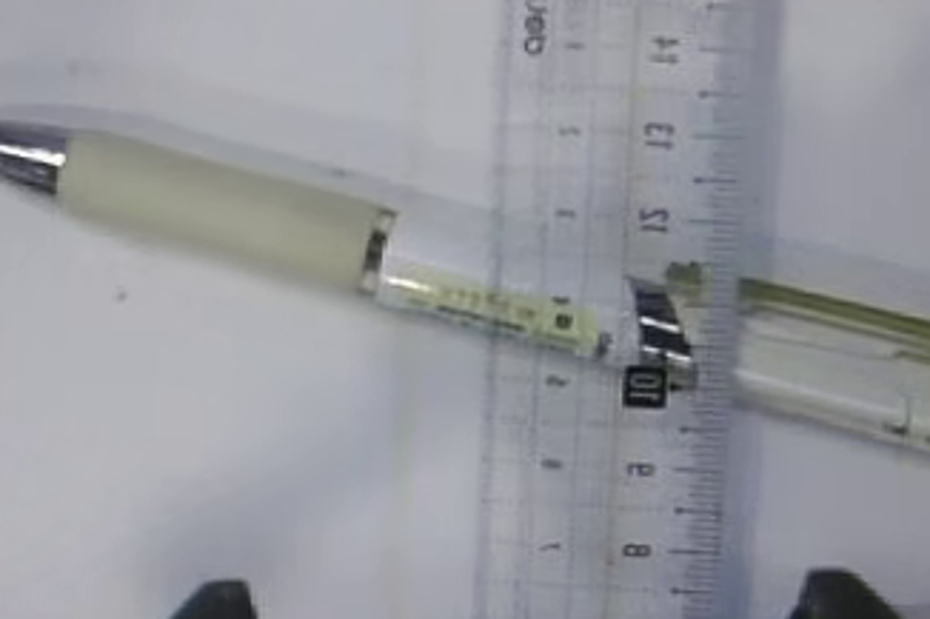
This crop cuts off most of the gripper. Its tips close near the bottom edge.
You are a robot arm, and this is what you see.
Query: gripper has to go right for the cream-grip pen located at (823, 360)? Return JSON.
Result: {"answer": true}
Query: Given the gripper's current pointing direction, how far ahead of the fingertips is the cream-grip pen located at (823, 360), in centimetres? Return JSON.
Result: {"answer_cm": 5.4}
